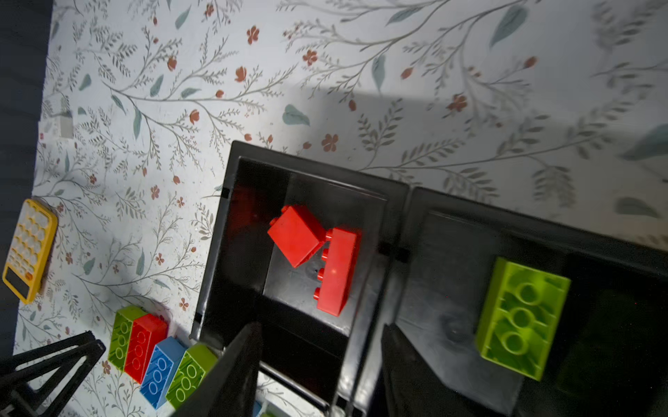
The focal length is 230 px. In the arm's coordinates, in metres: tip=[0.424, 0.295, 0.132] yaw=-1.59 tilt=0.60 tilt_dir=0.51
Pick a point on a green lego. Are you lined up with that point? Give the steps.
Green lego: at (520, 318)
Going straight down, the gripper lands at: (350, 301)
Offset right in the image ~ 0.101 m
Offset up in the image ~ -0.015 m
Image right, in the arm's axes = (cos(yaw), sin(yaw)) = (cos(-1.59), sin(-1.59)) = (-0.019, -1.000)
Image up, in the arm's axes = (-sin(yaw), cos(yaw)) = (1.000, -0.019)
Move = offset right * image right + offset up * image up = 0.101 * (-0.019, -1.000) + (-0.015) * (1.000, -0.019) = (-0.017, -0.101) m
New position = tip + move = (0.424, 0.295) + (-0.017, -0.101) = (0.407, 0.194) m
Distance to move = sqrt((-0.017)**2 + (-0.101)**2) = 0.102 m
Lined up (within 0.02 m)? 0.102 >= 0.02, so no
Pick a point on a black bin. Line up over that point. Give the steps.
Black bin: at (235, 217)
Going straight down, the gripper lands at: (350, 301)
Offset right in the image ~ -0.087 m
Offset up in the image ~ 0.045 m
Image right, in the arm's axes = (cos(yaw), sin(yaw)) = (cos(-1.59), sin(-1.59)) = (-0.019, -1.000)
Image up, in the arm's axes = (-sin(yaw), cos(yaw)) = (1.000, -0.019)
Move = offset right * image right + offset up * image up = -0.087 * (-0.019, -1.000) + 0.045 * (1.000, -0.019) = (0.047, 0.086) m
New position = tip + move = (0.424, 0.295) + (0.047, 0.086) = (0.471, 0.381) m
Distance to move = sqrt(0.047**2 + 0.086**2) = 0.098 m
Lined up before moving (within 0.02 m)? 0.098 >= 0.02, so no
